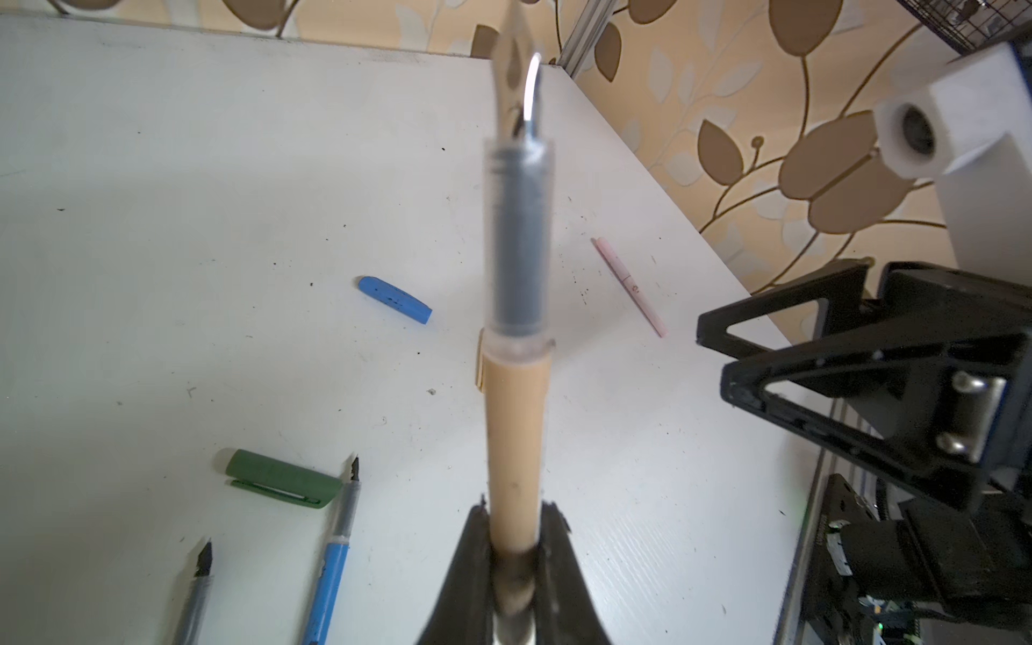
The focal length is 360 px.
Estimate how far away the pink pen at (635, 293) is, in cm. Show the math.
Actual size ~ 13.8 cm
Opposite edges: (597, 238), (665, 335)
Apparent size = sqrt((665 - 597)**2 + (335 - 238)**2) = 118 px
Distance from the camera = focal length * actual size / apparent size = 360 * 13.8 / 118 = 42.1 cm
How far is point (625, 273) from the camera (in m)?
0.45
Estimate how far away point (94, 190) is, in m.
0.23
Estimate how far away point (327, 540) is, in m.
0.20
